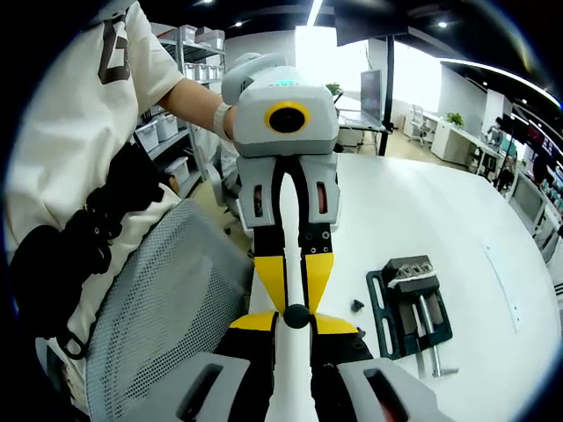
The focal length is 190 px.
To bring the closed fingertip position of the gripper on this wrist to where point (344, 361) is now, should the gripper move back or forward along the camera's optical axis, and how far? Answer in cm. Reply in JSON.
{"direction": "back", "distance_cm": 7.0}

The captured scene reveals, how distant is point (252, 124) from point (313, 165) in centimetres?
6.0

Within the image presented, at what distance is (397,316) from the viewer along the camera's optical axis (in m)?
0.210

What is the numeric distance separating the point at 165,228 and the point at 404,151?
332.9cm

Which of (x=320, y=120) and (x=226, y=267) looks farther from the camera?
(x=226, y=267)

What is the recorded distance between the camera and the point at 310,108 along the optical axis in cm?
9.2

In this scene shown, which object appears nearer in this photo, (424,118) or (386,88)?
(386,88)

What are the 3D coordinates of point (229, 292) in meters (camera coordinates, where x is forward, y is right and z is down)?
(0.272, -0.096, 0.111)

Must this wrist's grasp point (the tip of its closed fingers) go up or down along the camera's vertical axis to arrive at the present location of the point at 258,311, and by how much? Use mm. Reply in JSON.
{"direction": "down", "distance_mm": 67}

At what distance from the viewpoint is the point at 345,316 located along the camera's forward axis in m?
0.235

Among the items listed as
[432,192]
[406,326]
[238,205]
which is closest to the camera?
[238,205]

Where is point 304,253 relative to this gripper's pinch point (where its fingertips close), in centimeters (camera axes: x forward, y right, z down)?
(0.3, 0.7, -4.0)

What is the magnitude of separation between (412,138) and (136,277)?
4373mm

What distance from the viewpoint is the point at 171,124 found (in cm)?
126.4

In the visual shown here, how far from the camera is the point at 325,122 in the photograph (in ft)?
0.334

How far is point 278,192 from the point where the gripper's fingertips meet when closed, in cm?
8.9

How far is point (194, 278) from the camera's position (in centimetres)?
22.7

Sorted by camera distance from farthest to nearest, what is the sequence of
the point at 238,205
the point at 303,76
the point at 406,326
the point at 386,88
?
the point at 386,88
the point at 406,326
the point at 238,205
the point at 303,76

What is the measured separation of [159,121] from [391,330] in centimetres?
187.6

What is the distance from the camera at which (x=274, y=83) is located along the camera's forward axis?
0.278 ft

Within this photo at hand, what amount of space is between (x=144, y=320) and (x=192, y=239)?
0.128 metres

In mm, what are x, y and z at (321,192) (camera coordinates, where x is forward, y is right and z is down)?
(140, 25, -23)

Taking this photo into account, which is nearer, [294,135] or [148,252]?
[294,135]

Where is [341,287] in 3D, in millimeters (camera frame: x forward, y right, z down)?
(271, 82, 102)

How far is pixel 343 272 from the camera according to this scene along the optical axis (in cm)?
29.2

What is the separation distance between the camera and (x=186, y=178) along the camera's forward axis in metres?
1.668

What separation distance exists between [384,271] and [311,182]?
21.2 centimetres
